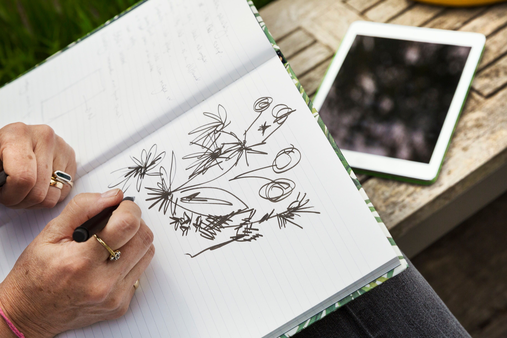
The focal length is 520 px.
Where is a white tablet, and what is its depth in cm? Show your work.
Pixel: (398, 97)
Edge pixels: (351, 165), (442, 30)
Apparent size = √((442 - 351)² + (165 - 30)²) = 163 px
Actual size ≈ 17.9 cm
Distance from the camera = focal length · actual size / apparent size = 520 · 17.9 / 163 = 57.1 cm
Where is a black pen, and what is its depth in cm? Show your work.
Pixel: (95, 223)
Edge pixels: (74, 240), (134, 197)
Apparent size = √((134 - 74)² + (240 - 197)²) = 74 px
Actual size ≈ 5.5 cm
Distance from the camera = focal length · actual size / apparent size = 520 · 5.5 / 74 = 38.6 cm
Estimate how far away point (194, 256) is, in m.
0.417
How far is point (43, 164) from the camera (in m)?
0.451
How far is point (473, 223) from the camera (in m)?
0.752
